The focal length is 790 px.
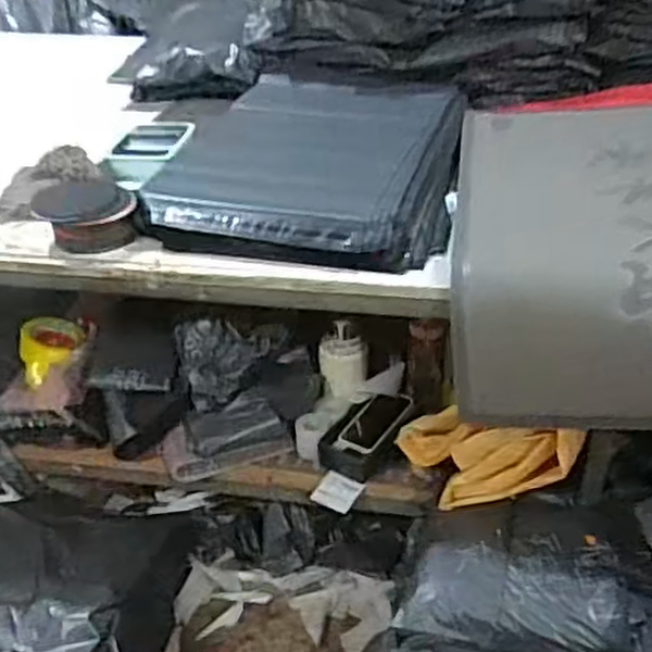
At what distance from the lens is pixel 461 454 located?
1223 mm

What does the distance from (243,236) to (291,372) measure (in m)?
0.300

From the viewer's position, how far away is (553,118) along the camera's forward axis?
1.461 m

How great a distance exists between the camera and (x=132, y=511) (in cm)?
173.5

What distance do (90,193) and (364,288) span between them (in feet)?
1.554

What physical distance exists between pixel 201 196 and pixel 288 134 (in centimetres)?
23.5

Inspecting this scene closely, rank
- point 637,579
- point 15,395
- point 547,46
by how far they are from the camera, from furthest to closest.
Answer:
point 547,46 > point 15,395 > point 637,579

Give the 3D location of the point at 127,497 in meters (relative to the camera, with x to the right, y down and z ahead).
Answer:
(-0.450, 0.397, 1.791)

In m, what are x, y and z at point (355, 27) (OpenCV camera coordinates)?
(0.063, -0.565, 1.624)

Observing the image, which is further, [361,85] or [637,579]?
[361,85]

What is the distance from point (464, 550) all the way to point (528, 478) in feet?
0.482

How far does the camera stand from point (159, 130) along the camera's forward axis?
1.494m

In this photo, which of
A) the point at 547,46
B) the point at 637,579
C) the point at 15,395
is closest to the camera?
the point at 637,579

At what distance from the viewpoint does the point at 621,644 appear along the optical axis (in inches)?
40.62

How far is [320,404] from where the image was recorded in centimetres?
146.5

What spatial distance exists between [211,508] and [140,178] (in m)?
0.676

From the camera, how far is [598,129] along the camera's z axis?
142.3 cm

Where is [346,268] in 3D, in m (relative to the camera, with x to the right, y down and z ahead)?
(0.032, -0.077, 1.178)

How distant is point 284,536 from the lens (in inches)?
63.52

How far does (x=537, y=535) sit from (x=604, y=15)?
963 millimetres

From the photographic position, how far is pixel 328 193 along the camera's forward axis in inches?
49.68

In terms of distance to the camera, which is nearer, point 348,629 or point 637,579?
point 637,579

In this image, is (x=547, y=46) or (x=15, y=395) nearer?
(x=15, y=395)
